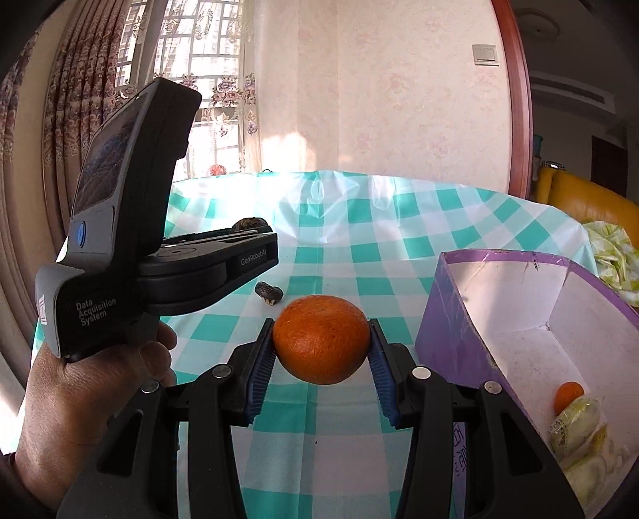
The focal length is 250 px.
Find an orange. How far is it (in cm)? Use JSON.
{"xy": [320, 334], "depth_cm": 9.4}
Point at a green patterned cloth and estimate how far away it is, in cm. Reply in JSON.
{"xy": [320, 453], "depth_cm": 15.7}
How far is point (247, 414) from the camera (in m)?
0.060
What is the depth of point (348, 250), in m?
0.506
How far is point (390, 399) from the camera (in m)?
0.068
